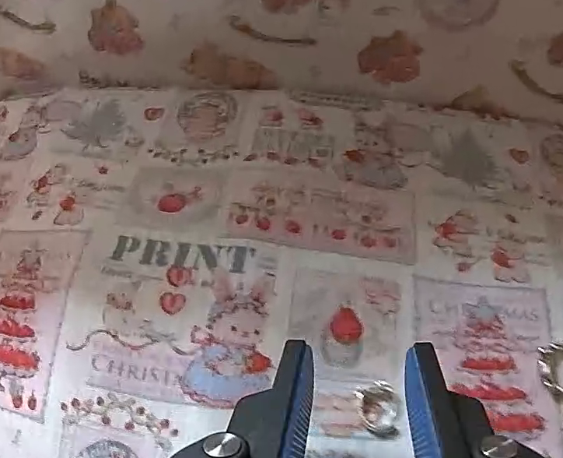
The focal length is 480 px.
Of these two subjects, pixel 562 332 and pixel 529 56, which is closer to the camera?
pixel 562 332

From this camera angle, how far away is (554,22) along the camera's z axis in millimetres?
172

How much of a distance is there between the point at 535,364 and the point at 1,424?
0.19 m

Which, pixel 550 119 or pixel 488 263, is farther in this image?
pixel 550 119

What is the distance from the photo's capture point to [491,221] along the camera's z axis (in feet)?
0.60

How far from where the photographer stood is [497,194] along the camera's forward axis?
191mm

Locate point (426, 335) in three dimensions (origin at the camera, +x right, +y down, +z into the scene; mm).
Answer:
(49, 36, 154)

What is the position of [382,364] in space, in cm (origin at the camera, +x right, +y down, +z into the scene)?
(3.2, 4.4, 14.8)

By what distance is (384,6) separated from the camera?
184 mm

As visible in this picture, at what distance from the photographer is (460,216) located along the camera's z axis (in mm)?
184

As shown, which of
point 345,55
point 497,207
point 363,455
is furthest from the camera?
point 345,55

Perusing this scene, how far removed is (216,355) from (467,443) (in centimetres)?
9.1

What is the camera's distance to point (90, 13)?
7.88 inches

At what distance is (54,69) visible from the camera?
229 millimetres

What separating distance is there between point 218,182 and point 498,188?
0.12 metres

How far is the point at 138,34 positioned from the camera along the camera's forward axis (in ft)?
0.68

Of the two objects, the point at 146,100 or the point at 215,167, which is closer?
the point at 215,167

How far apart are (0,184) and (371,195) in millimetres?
174

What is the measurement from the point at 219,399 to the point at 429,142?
14.4 cm

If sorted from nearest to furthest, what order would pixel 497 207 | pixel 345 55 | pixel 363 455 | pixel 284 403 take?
pixel 284 403, pixel 363 455, pixel 497 207, pixel 345 55

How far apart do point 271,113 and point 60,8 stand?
0.12 m

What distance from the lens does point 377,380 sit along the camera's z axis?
5.70 inches

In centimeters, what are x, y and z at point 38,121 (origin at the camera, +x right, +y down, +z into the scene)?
(-12.9, -5.5, 22.3)
